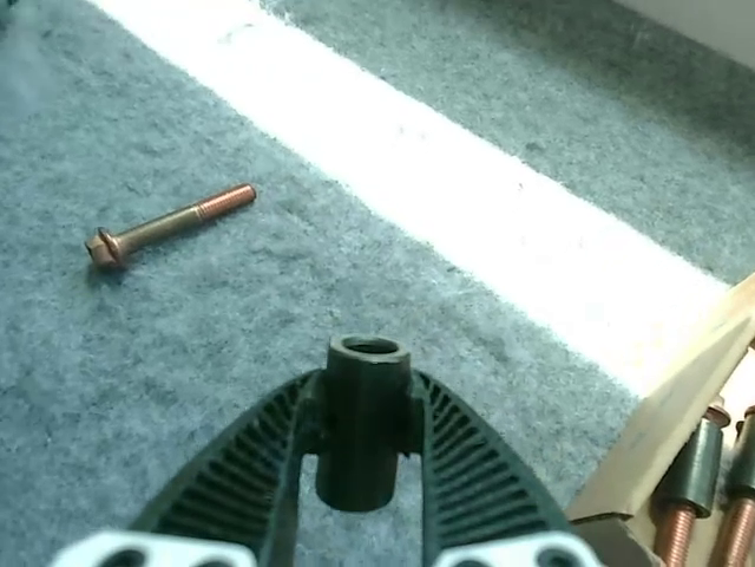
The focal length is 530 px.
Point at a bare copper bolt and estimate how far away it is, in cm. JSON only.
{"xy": [109, 248], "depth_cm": 21.7}
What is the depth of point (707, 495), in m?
0.194
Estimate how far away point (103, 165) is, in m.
0.254
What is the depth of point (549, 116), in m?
0.314
